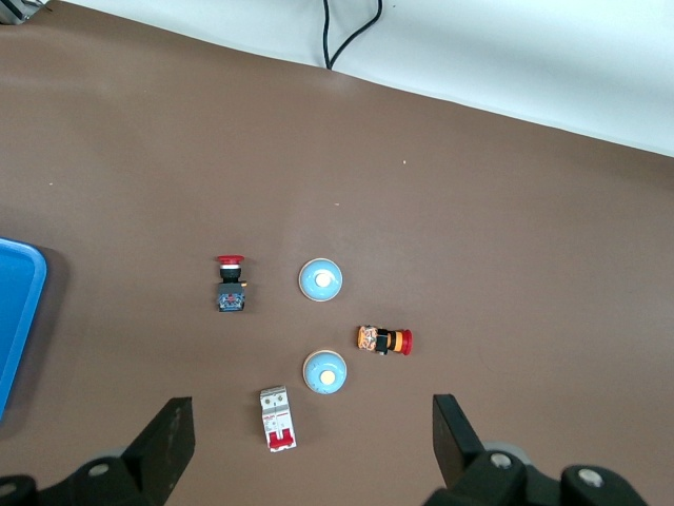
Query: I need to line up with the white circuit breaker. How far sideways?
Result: Left by 0.07 metres
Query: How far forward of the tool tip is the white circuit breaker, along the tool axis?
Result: Roughly 0.35 metres
